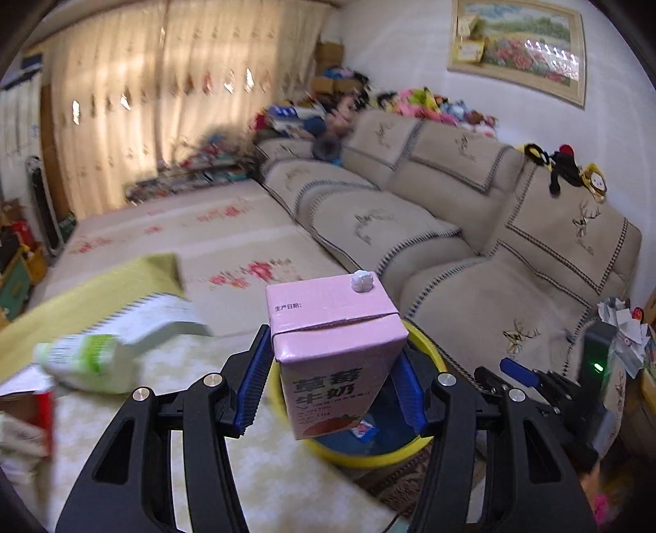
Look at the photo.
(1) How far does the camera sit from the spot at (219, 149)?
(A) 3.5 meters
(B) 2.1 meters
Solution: (B)
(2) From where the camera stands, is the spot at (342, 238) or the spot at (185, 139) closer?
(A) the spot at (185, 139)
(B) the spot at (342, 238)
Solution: (B)
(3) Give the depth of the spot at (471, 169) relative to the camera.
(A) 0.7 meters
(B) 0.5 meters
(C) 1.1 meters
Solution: (C)
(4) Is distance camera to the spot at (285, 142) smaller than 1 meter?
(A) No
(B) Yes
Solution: (A)
